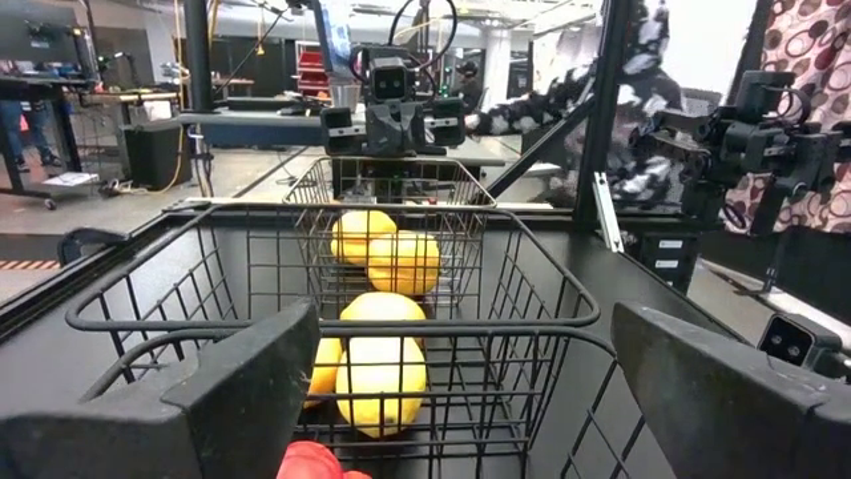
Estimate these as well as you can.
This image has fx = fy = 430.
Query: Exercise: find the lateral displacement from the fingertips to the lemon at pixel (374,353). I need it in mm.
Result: 50 to the left
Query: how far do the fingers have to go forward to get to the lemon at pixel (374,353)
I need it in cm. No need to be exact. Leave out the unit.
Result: 17
